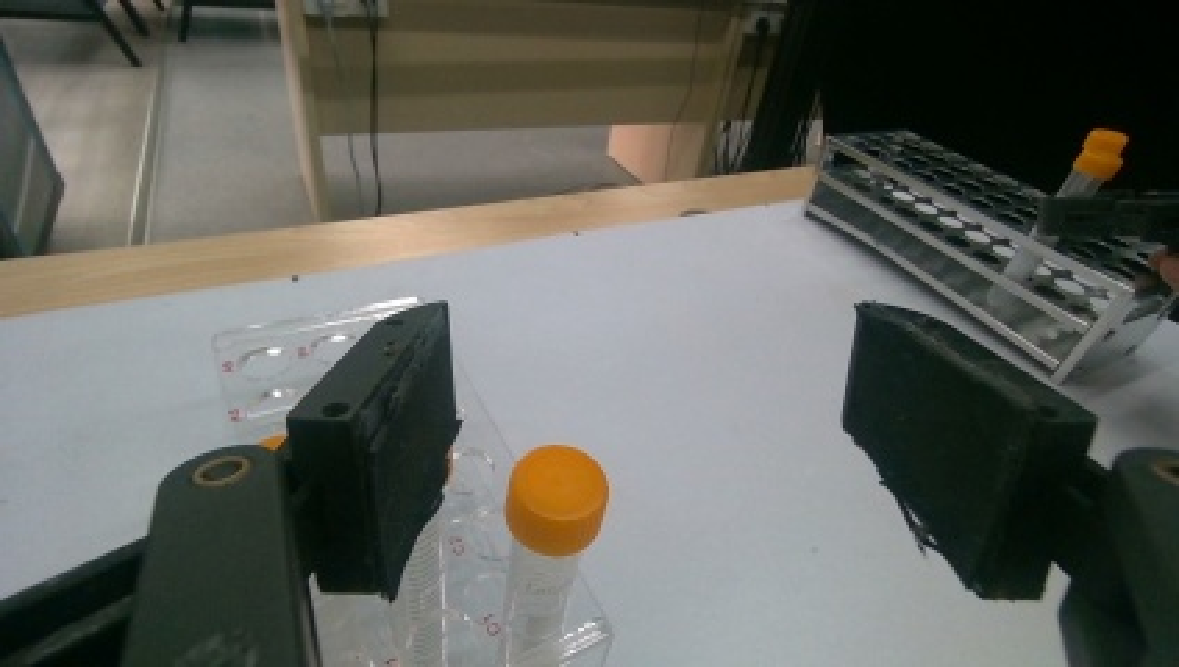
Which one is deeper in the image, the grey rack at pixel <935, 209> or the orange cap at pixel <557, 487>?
The grey rack.
